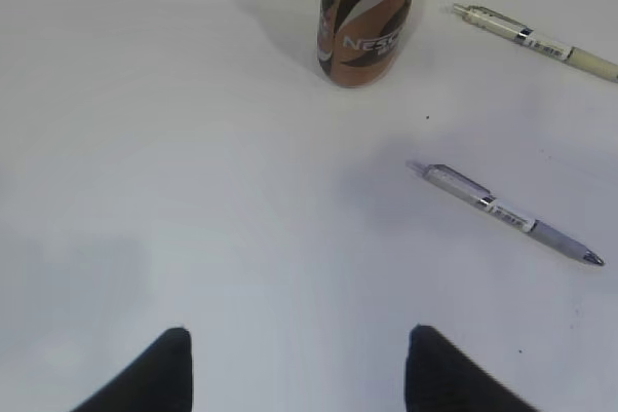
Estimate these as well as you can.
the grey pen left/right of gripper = right
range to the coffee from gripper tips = 255 mm
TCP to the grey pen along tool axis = 241 mm
